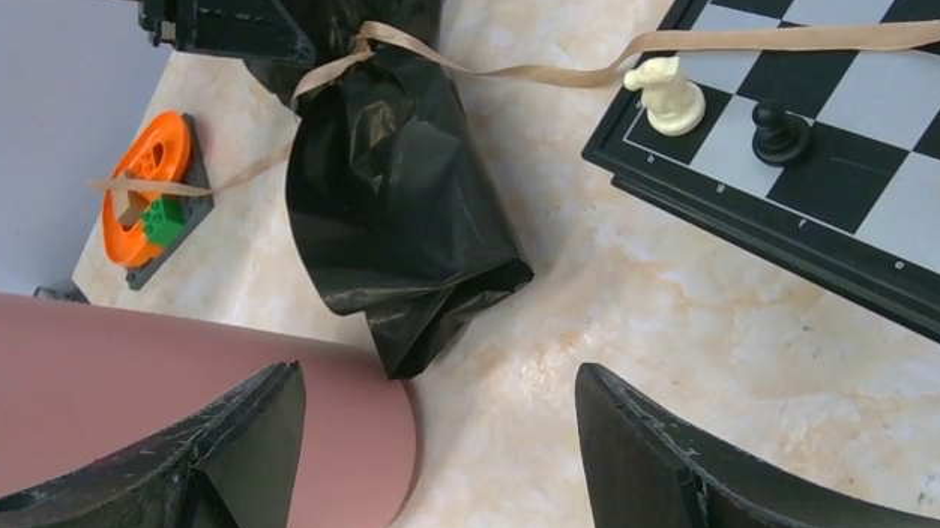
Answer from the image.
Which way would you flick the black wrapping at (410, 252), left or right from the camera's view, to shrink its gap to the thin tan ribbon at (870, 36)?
Right.
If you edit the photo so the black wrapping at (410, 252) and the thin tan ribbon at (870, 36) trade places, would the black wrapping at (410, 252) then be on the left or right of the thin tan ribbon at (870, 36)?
Right.
